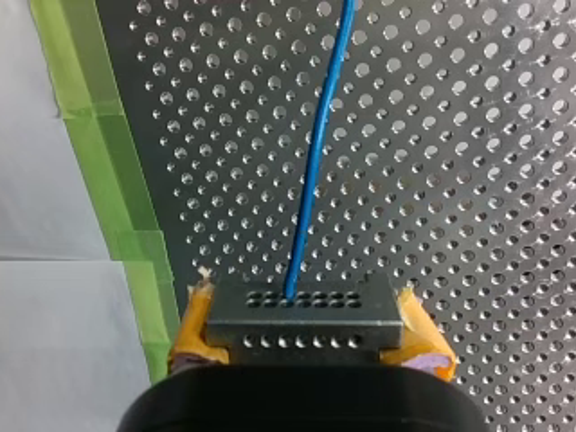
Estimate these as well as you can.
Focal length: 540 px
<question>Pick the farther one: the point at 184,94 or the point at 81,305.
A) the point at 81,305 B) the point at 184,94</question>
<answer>A</answer>
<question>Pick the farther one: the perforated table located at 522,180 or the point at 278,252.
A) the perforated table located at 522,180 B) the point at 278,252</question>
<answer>B</answer>
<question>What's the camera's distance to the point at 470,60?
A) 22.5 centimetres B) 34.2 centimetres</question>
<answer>B</answer>
